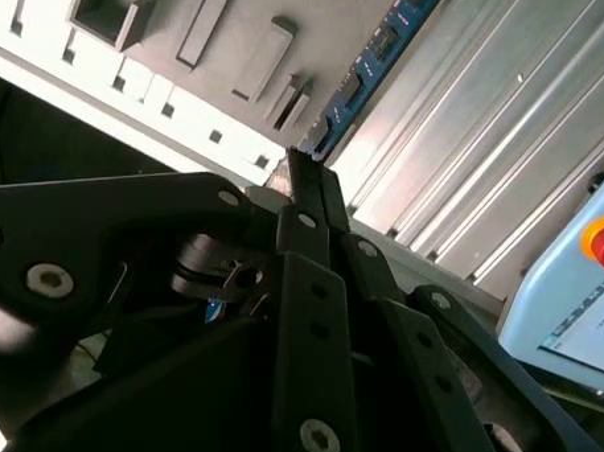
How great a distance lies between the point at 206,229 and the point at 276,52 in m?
0.26

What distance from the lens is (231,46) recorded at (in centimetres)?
34.8

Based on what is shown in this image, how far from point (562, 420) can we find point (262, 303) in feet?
0.20

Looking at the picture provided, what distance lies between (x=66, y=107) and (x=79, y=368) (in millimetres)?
356

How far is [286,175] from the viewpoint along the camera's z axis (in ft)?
0.50

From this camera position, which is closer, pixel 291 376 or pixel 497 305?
pixel 291 376

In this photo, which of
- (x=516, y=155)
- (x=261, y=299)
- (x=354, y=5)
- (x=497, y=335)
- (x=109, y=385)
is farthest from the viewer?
(x=497, y=335)

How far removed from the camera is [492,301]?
1.481 feet

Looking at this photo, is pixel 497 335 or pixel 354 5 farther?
pixel 497 335

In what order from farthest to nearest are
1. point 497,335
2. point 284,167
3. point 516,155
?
point 497,335
point 516,155
point 284,167

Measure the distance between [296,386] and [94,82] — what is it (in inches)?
14.17

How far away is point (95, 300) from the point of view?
0.07 meters

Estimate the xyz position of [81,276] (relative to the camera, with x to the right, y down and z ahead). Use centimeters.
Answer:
(-3.2, 0.7, 7.5)

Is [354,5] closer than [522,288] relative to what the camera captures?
Yes

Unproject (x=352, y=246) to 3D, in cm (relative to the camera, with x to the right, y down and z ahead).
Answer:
(1.2, 0.5, 12.9)

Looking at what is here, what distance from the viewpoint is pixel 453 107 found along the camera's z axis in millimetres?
369

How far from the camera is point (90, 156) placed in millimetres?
1288

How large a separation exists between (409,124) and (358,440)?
32.9 cm

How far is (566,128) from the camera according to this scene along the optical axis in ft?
1.22

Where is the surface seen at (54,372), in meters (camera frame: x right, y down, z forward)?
(-0.035, 0.021, 0.072)

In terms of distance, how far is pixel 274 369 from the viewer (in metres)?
0.08

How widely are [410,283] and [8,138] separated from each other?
1.21 meters

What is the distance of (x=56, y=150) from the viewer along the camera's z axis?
4.216 ft
